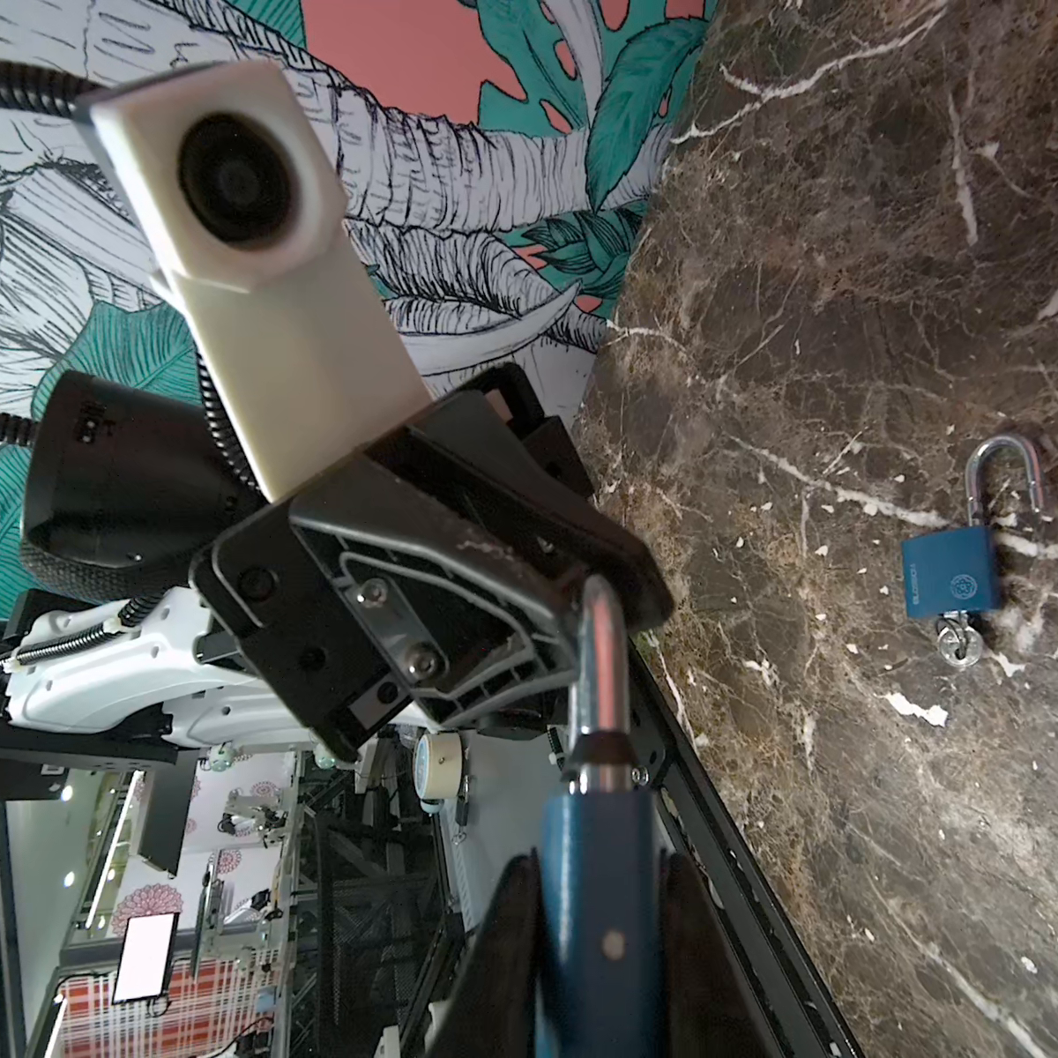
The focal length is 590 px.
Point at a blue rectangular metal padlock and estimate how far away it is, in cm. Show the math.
Location: (952, 582)
Endpoints: (944, 531), (955, 611)
Apparent span = sqrt((955 - 944)^2 + (611 - 531)^2) = 81 px
True span ≈ 3.3 cm
Distance from the camera = focal length * true span / apparent span = 590 * 3.3 / 81 = 24.0 cm
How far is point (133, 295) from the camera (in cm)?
53.3
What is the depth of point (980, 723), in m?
0.255
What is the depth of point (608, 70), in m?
0.563
